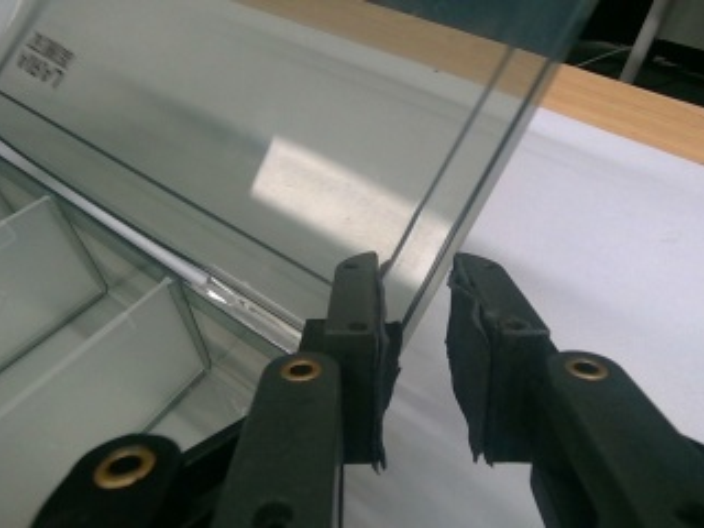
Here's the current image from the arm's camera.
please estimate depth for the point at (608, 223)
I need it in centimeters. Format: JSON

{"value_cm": 18.5}

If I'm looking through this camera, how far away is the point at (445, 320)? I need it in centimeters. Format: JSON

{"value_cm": 15.5}

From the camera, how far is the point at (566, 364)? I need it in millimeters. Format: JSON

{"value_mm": 67}

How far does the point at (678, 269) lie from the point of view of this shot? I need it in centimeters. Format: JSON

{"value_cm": 17.0}

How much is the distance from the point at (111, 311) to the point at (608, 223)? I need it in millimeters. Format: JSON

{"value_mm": 184}

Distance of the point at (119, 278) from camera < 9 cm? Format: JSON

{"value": false}

